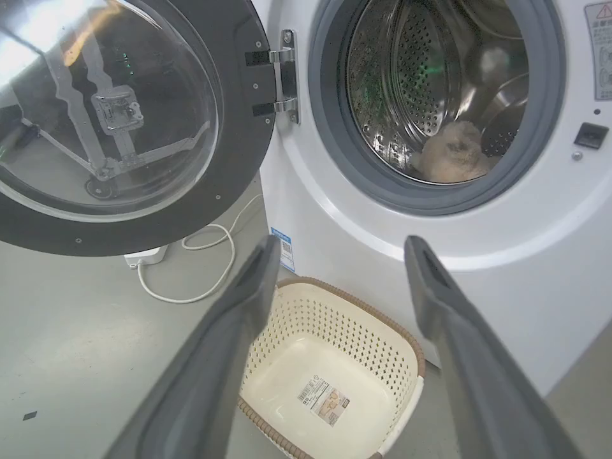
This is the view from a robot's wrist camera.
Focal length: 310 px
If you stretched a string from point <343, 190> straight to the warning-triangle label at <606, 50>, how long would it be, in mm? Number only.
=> 376
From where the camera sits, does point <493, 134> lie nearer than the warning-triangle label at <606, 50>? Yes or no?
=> No.
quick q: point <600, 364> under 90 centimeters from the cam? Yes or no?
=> Yes.
